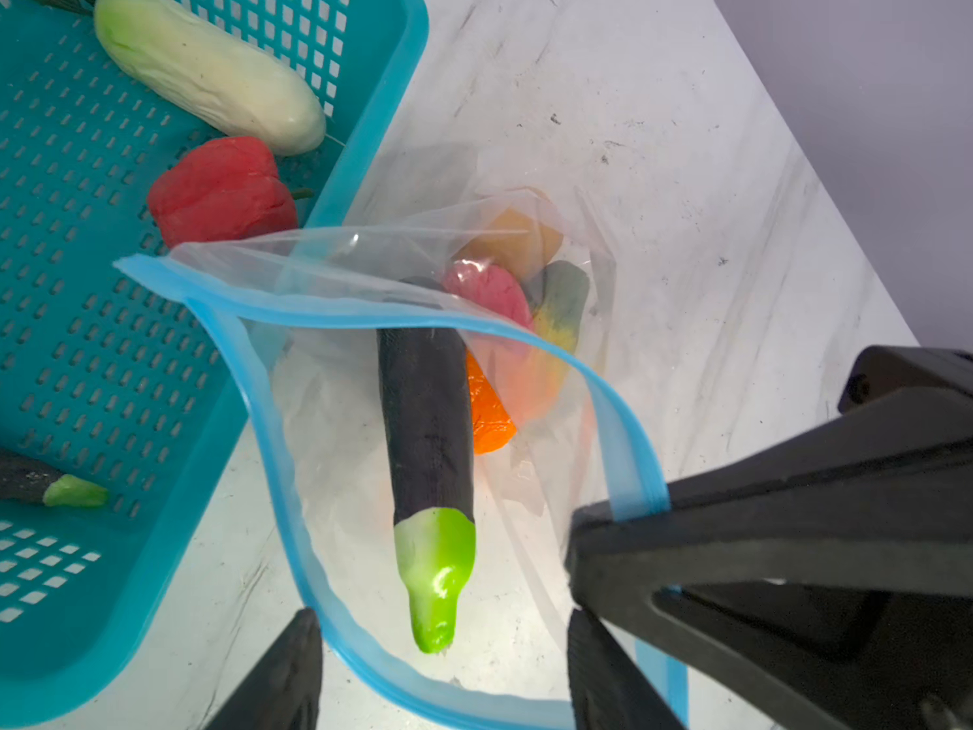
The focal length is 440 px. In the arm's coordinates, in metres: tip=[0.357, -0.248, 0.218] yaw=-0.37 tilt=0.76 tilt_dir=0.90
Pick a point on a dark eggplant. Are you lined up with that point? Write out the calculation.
Dark eggplant: pixel (425, 419)
Where the gripper would land if lowered straight down: (400, 592)
Offset right in the image ≈ 0.009 m
Offset up in the image ≈ 0.056 m
Image right, in the arm's axes = (cos(yaw), sin(yaw)) = (cos(-0.37), sin(-0.37)) = (0.932, -0.362)
Image up, in the arm's axes = (-sin(yaw), cos(yaw)) = (0.362, 0.932)
Move = offset right * image right + offset up * image up = 0.009 * (0.932, -0.362) + 0.056 * (0.362, 0.932) = (0.029, 0.049) m
Goal = tip + move = (0.357, -0.248) + (0.029, 0.049) = (0.386, -0.199) m
Length of the move = sqrt(0.029^2 + 0.049^2) = 0.057 m
Lined up (within 0.02 m)? 0.057 >= 0.02, so no
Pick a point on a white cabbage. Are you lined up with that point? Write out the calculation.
White cabbage: pixel (207, 75)
Where the gripper would land if lowered straight down: (400, 592)
Offset right in the image ≈ -0.105 m
Offset up in the image ≈ 0.253 m
Image right, in the arm's axes = (cos(yaw), sin(yaw)) = (cos(-0.37), sin(-0.37)) = (0.932, -0.362)
Image up, in the arm's axes = (-sin(yaw), cos(yaw)) = (0.362, 0.932)
Move = offset right * image right + offset up * image up = -0.105 * (0.932, -0.362) + 0.253 * (0.362, 0.932) = (-0.006, 0.274) m
Goal = tip + move = (0.357, -0.248) + (-0.006, 0.274) = (0.351, 0.026) m
Length of the move = sqrt((-0.006)^2 + 0.274^2) = 0.274 m
Lined up (within 0.02 m)? 0.274 >= 0.02, so no
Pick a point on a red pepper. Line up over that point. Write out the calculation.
Red pepper: pixel (222, 189)
Where the gripper would land if lowered straight down: (400, 592)
Offset right in the image ≈ -0.087 m
Offset up in the image ≈ 0.181 m
Image right, in the arm's axes = (cos(yaw), sin(yaw)) = (cos(-0.37), sin(-0.37)) = (0.932, -0.362)
Image up, in the arm's axes = (-sin(yaw), cos(yaw)) = (0.362, 0.932)
Move = offset right * image right + offset up * image up = -0.087 * (0.932, -0.362) + 0.181 * (0.362, 0.932) = (-0.016, 0.200) m
Goal = tip + move = (0.357, -0.248) + (-0.016, 0.200) = (0.341, -0.048) m
Length of the move = sqrt((-0.016)^2 + 0.200^2) = 0.201 m
Lined up to begin with (within 0.02 m)? 0.201 >= 0.02, so no
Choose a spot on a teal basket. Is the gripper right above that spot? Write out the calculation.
Teal basket: pixel (4, 237)
Where the gripper would land if lowered straight down: (400, 592)
Offset right in the image ≈ -0.211 m
Offset up in the image ≈ 0.169 m
Image right, in the arm's axes = (cos(yaw), sin(yaw)) = (cos(-0.37), sin(-0.37)) = (0.932, -0.362)
Image up, in the arm's axes = (-sin(yaw), cos(yaw)) = (0.362, 0.932)
Move = offset right * image right + offset up * image up = -0.211 * (0.932, -0.362) + 0.169 * (0.362, 0.932) = (-0.135, 0.234) m
Goal = tip + move = (0.357, -0.248) + (-0.135, 0.234) = (0.222, -0.014) m
Length of the move = sqrt((-0.135)^2 + 0.234^2) = 0.270 m
Lined up (within 0.02 m)? 0.270 >= 0.02, so no
